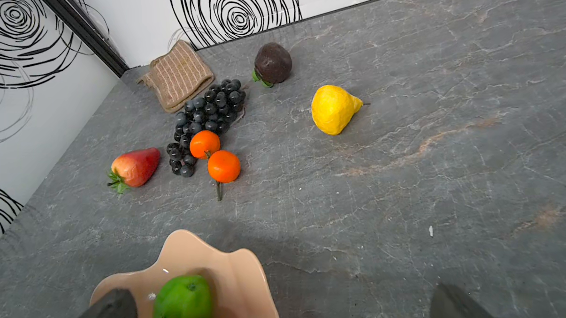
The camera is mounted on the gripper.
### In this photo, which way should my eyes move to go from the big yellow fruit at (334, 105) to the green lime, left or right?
Left.

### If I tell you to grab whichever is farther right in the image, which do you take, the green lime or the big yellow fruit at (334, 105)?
The big yellow fruit.

